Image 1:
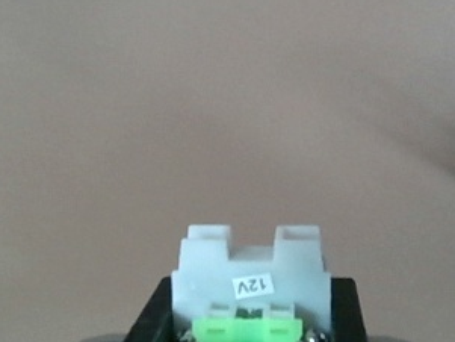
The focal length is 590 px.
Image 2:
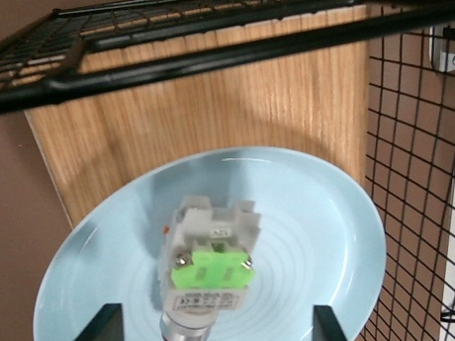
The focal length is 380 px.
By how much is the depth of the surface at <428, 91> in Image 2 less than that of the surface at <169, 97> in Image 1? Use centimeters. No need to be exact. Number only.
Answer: 6
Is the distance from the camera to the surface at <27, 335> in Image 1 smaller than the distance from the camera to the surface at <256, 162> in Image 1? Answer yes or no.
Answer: no
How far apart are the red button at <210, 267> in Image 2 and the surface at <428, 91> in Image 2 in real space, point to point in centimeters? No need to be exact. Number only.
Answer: 34
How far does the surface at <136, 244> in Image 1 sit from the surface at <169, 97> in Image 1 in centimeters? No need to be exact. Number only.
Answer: 13
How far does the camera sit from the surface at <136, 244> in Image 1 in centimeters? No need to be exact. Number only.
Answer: 51
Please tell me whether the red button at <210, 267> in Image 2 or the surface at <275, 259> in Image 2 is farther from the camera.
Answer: surface at <275, 259> in Image 2
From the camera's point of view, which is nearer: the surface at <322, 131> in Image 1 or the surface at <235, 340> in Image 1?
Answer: surface at <235, 340> in Image 1
